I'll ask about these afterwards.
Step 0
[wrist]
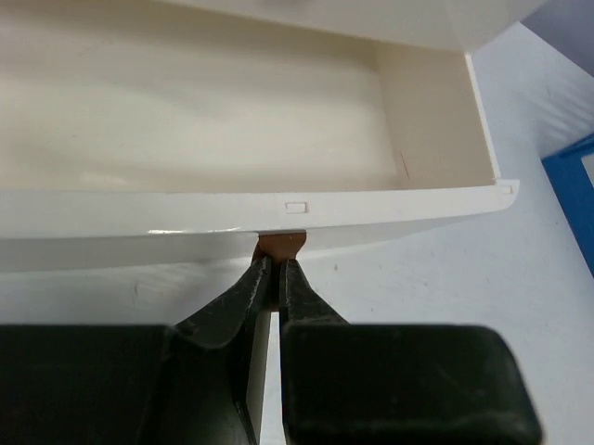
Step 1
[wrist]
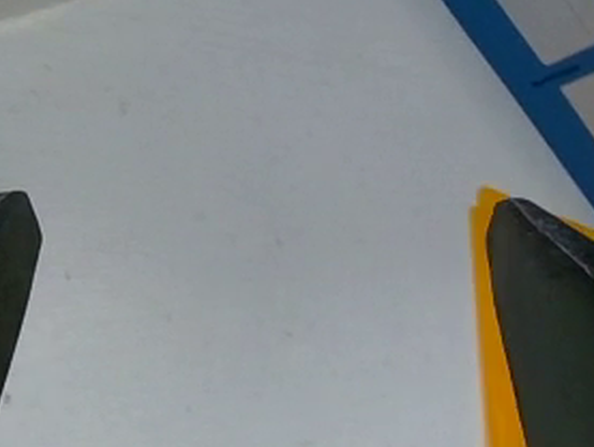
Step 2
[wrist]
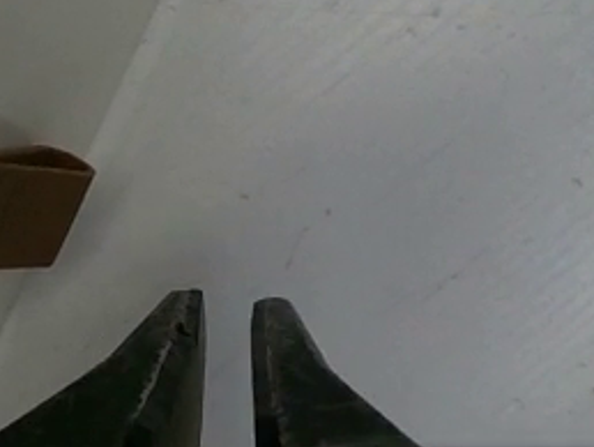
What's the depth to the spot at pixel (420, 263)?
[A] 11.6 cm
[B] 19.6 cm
[B]
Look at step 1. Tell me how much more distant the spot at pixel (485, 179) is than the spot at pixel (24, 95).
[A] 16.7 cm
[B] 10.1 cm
[A]
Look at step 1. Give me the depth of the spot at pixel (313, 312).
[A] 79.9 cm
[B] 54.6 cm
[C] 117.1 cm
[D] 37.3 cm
[D]
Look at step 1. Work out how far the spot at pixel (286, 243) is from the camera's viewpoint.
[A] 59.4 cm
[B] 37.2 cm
[B]
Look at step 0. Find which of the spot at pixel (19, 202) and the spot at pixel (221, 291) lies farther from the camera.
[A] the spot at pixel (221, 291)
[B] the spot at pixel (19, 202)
[A]
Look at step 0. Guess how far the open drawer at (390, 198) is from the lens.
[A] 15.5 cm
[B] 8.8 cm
[A]
